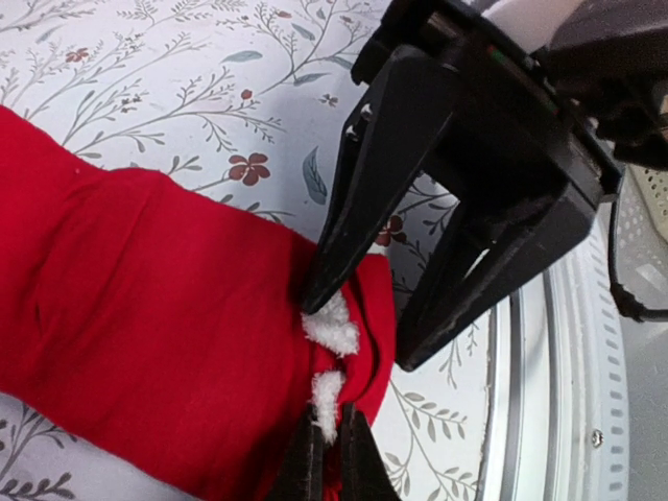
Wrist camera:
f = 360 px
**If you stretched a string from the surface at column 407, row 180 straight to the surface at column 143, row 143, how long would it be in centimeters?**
~10.6 cm

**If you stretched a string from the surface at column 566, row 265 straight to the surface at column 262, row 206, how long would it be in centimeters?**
~18.1 cm

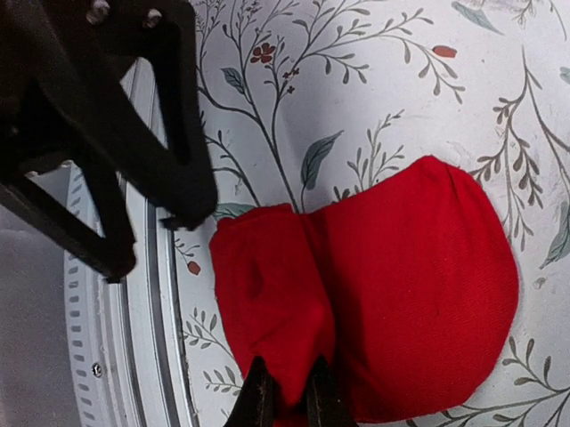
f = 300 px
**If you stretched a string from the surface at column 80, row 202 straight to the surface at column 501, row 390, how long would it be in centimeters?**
~27.7 cm

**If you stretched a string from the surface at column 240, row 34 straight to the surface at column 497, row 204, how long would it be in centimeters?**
~16.9 cm

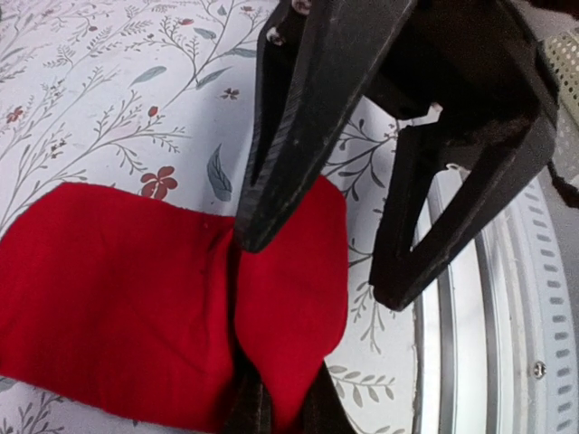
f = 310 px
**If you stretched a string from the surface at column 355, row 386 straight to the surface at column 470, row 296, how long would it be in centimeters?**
~7.4 cm

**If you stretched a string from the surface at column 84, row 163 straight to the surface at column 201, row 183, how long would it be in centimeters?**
~6.2 cm

